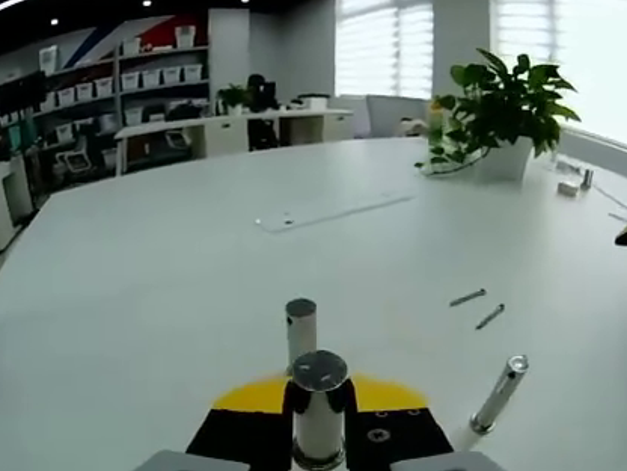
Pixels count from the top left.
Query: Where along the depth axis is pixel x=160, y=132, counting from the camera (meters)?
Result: Around 3.87 m.
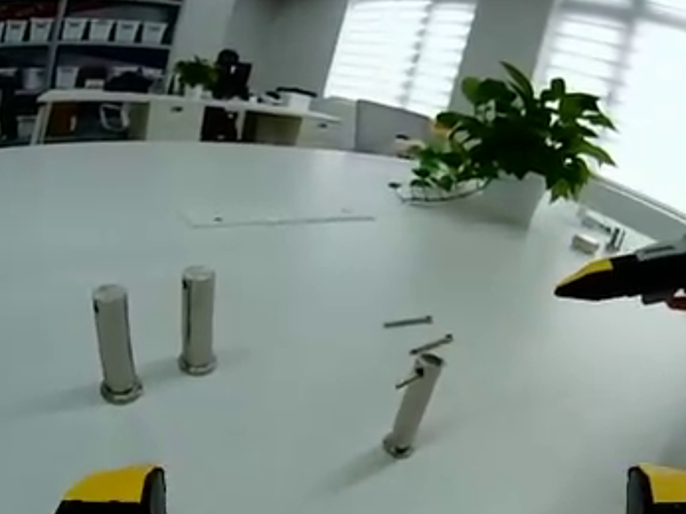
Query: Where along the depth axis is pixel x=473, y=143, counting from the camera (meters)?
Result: Around 0.90 m.
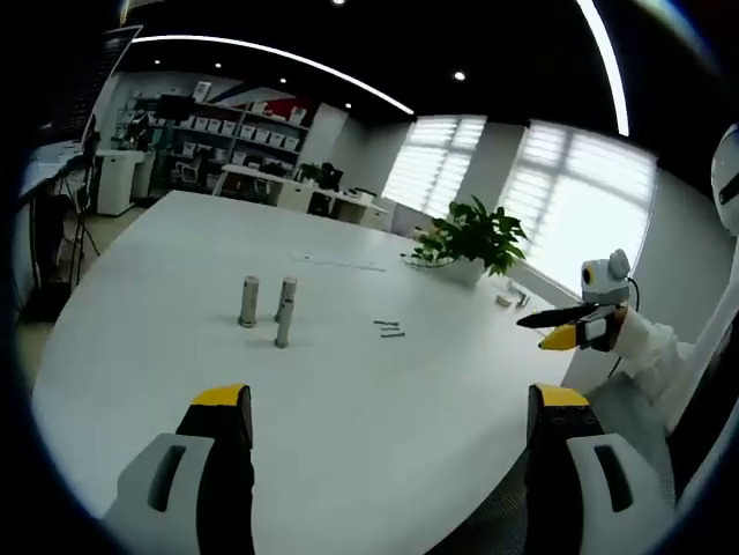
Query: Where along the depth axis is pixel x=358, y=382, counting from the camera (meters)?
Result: Around 0.28 m.
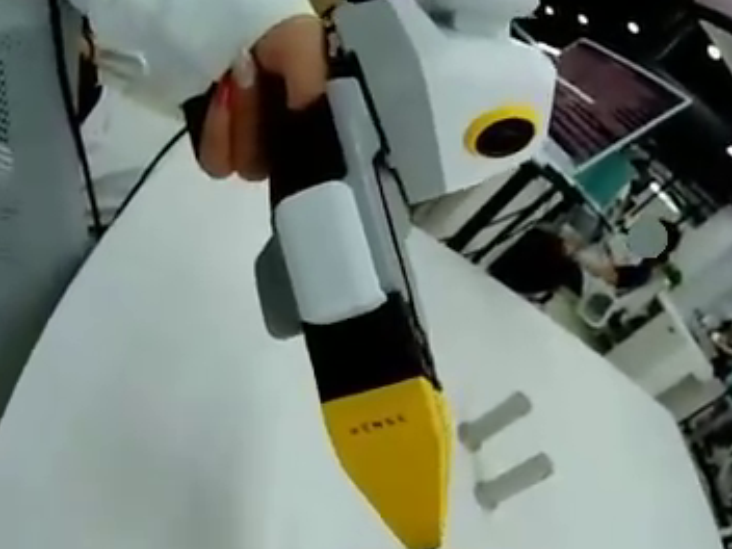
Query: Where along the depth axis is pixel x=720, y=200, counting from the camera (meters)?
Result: Around 4.46 m.
